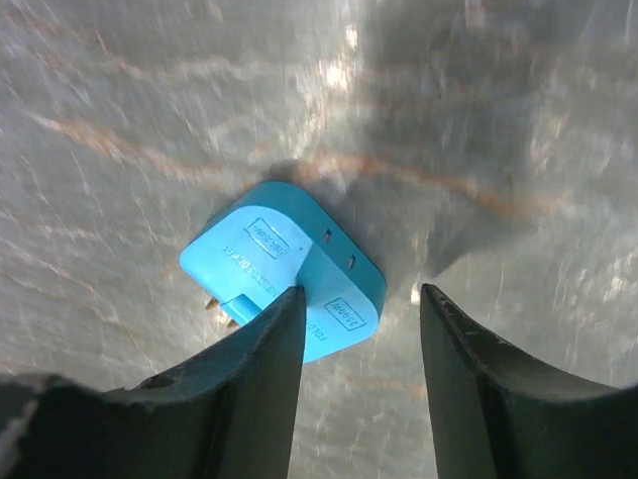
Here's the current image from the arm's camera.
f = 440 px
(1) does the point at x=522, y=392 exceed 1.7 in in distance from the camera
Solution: Yes.
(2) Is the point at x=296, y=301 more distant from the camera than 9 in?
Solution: No.
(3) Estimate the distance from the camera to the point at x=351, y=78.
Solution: 4.7 in.
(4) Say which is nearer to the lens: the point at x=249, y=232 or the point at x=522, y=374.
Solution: The point at x=522, y=374.
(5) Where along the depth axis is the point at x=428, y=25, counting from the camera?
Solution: 4.1 in.
